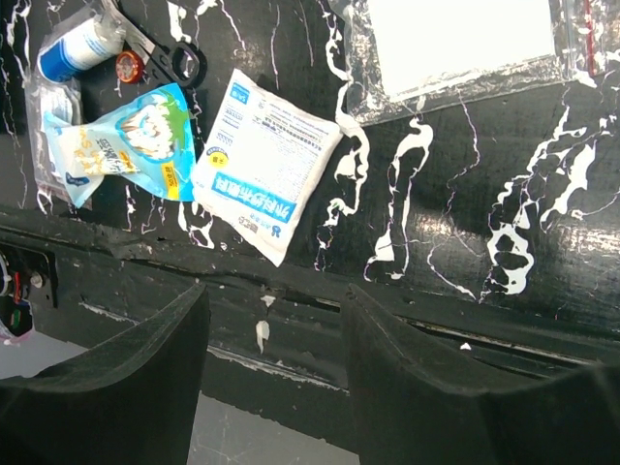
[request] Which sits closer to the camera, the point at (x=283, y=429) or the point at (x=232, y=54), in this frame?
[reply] the point at (x=232, y=54)
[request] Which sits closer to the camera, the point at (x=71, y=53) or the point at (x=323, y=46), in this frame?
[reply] the point at (x=323, y=46)
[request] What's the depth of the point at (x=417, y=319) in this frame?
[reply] about 0.295 m
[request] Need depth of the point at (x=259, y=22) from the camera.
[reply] about 0.292 m
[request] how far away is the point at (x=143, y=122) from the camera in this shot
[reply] about 0.322 m
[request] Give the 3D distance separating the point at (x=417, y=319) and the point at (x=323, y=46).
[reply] about 0.194 m
